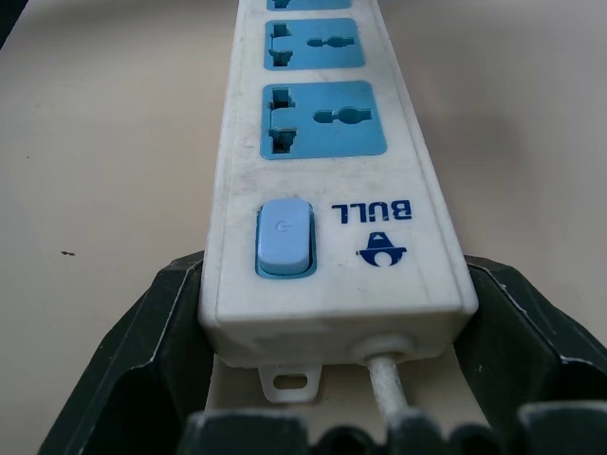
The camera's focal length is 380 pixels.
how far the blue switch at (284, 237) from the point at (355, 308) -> About 2.0 cm.
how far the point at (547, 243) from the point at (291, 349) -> About 8.4 cm.
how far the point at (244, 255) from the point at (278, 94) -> About 5.5 cm.
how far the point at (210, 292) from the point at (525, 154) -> About 11.9 cm.
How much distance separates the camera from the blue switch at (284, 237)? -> About 7.5 cm.
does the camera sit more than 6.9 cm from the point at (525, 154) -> Yes.
